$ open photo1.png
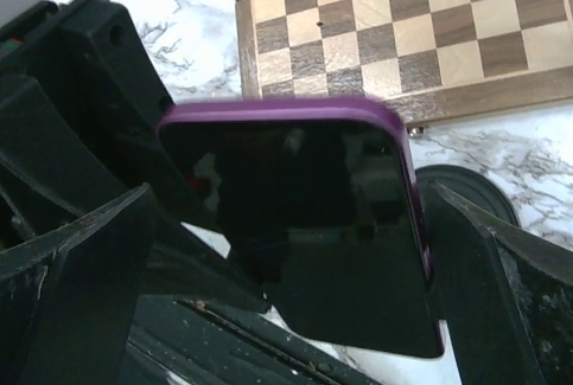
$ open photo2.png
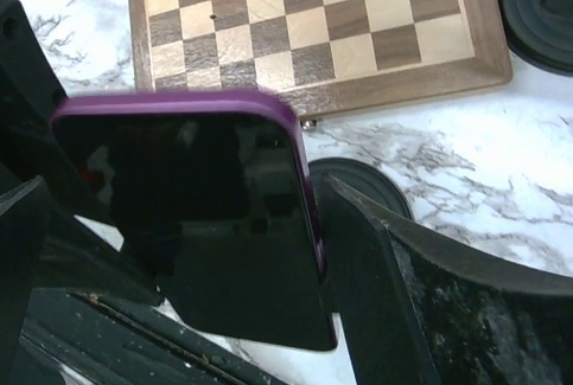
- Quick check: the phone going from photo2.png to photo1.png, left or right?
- right
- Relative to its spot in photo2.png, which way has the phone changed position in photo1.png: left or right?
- right
